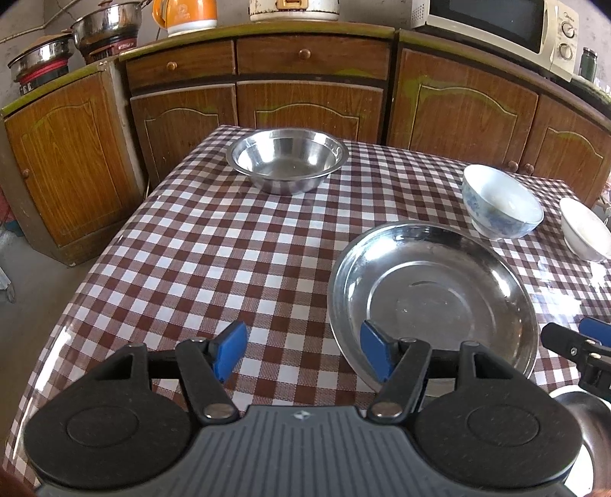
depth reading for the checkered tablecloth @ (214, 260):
28.8 cm.
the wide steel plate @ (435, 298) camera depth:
25.8 cm.
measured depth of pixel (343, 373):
21.1 cm.
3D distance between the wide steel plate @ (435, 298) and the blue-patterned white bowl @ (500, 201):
21.9 cm.
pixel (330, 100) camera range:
60.1 cm.
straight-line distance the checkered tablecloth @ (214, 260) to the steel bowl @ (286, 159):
20.5 cm.
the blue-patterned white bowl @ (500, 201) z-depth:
34.0 cm.
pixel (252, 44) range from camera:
52.4 cm.
